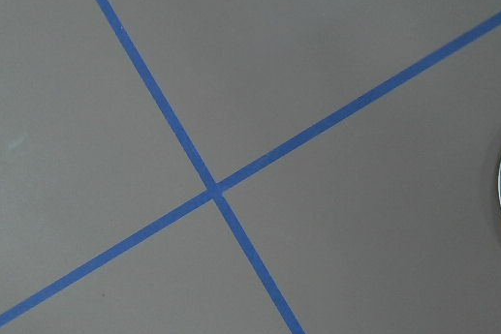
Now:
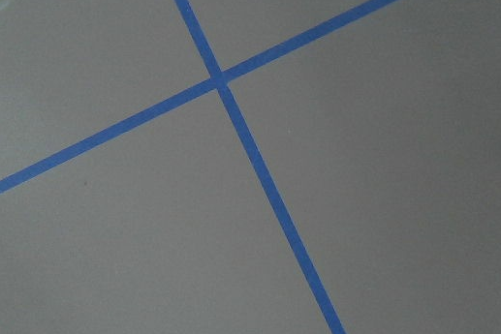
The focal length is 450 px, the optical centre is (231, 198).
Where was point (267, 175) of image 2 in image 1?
[267, 274]
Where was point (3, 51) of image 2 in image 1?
[22, 182]
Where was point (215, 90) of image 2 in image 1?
[212, 200]
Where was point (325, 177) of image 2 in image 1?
[320, 271]
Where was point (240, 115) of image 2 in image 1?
[237, 221]
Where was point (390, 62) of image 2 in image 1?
[367, 161]
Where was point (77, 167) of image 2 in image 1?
[94, 281]
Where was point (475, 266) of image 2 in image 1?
out of view
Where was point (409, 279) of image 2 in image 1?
out of view
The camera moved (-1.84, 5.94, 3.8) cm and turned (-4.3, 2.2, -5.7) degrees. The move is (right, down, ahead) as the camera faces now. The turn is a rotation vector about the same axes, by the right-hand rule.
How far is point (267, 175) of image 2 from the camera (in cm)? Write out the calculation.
In image 1: (267, 274)
Lens distortion: small
With the camera's turn undone = (267, 274) rotated by (4.3, -2.2, 5.7) degrees = (243, 242)
Disparity in y = 242 - 175 = 67 px
Pixels from centre = 242 - 198 = 44 px
Depth = (focal length * move down - pixels from centre * move ahead) / disparity = (450 * 5.94 - 44 * 3.8) / 67 = (2673 - 167.2) / 67 = 2505.8 / 67 = 37.4 cm
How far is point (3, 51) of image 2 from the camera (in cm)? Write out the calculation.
In image 1: (22, 182)
Lens distortion: small
With the camera's turn undone = (22, 182) rotated by (4.3, -2.2, 5.7) degrees = (3, 125)
Disparity in y = 125 - 51 = 74 px
Pixels from centre = 125 - 198 = -73 px
Depth = (focal length * move down - pixels from centre * move ahead) / disparity = (450 * 5.94 - (-73) * 3.8) / 74 = (2673 - (-277.4)) / 74 = 2950.4 / 74 = 39.9 cm
